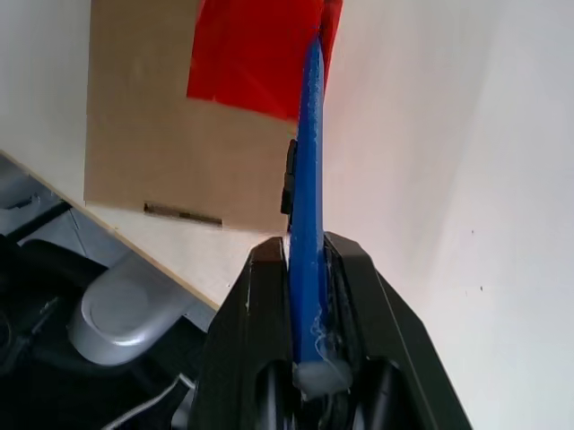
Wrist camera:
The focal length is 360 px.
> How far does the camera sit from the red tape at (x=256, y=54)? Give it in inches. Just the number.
5.2
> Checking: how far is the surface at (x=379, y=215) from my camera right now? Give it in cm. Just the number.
19.8
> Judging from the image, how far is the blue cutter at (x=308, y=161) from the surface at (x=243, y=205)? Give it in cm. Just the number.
6.7
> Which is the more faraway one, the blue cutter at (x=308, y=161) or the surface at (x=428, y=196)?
surface at (x=428, y=196)
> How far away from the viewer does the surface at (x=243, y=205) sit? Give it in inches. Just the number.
5.7
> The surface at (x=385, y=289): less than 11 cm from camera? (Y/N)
Y
